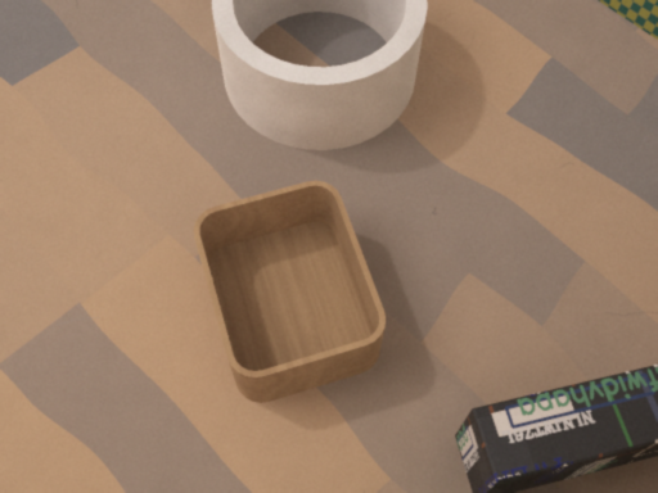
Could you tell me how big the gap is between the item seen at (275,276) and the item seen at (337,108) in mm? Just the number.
37
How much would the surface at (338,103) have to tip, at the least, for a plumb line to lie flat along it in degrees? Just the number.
0
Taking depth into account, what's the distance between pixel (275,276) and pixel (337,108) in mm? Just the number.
77
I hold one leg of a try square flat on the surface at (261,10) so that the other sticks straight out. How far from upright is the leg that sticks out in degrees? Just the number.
90
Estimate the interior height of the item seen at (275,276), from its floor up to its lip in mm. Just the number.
31
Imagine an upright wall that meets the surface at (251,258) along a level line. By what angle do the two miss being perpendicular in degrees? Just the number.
0
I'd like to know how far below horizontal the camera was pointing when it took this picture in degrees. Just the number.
63
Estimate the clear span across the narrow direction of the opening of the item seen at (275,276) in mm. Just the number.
56
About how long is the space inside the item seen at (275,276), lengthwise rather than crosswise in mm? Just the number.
69
